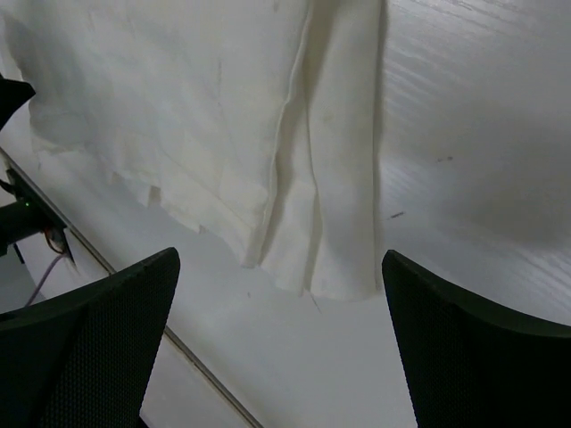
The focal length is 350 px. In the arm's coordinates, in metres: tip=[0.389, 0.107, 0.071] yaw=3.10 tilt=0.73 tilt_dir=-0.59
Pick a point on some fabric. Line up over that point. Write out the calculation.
Fabric: pixel (228, 106)
Going straight down, the gripper lands at: (342, 209)
Offset right in the image ≈ -0.076 m
Offset up in the image ≈ 0.044 m
Image right, in the arm's axes = (cos(yaw), sin(yaw)) = (cos(3.10), sin(3.10)) = (-0.999, 0.042)
Image up, in the arm's axes = (-sin(yaw), cos(yaw)) = (-0.042, -0.999)
Move = offset right × image right + offset up × image up = -0.076 × (-0.999, 0.042) + 0.044 × (-0.042, -0.999) = (0.074, -0.047) m
New position = tip + move = (0.389, 0.107) + (0.074, -0.047) = (0.463, 0.060) m
Distance to move = √(0.074² + (-0.047)²) = 0.088 m
Already lined up (within 0.02 m)? 0.088 ≥ 0.02, so no
